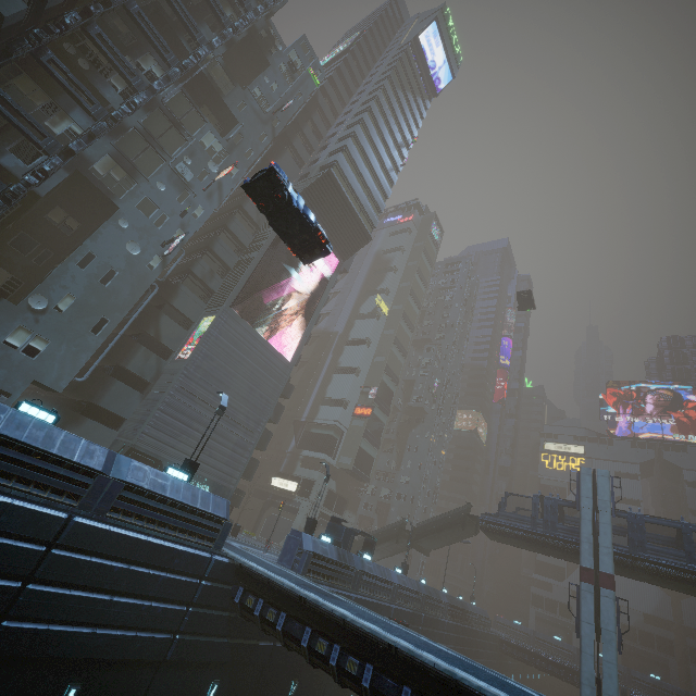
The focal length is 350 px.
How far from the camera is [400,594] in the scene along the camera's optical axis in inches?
1125

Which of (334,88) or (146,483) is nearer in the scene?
(146,483)

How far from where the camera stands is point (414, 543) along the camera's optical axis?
36.7m

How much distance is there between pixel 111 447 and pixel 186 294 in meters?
12.8

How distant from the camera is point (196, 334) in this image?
46500 millimetres

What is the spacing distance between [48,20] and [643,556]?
52.8 m

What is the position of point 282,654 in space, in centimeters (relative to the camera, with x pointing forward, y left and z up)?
(1761, 333, -1549)

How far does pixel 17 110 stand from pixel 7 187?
14.7ft

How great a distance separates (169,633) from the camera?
13.4 metres

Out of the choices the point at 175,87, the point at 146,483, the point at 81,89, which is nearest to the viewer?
the point at 146,483

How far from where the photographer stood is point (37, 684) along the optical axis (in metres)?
10.5

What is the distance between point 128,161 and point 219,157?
8.16 meters

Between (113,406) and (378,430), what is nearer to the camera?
(113,406)

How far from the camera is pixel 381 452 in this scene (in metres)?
71.1

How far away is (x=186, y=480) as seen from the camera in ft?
53.0

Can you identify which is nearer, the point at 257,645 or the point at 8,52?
the point at 257,645

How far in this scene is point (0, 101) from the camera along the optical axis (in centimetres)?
1947

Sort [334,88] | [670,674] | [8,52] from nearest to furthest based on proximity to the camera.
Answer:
[8,52], [334,88], [670,674]

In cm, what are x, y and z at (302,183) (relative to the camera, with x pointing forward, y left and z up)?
(3722, 483, 1762)

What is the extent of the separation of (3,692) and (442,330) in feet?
256

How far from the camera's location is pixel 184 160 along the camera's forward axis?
91.2 feet

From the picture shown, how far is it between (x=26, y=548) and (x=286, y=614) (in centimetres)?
895

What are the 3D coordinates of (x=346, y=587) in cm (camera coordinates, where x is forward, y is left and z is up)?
(2298, 11, -1584)
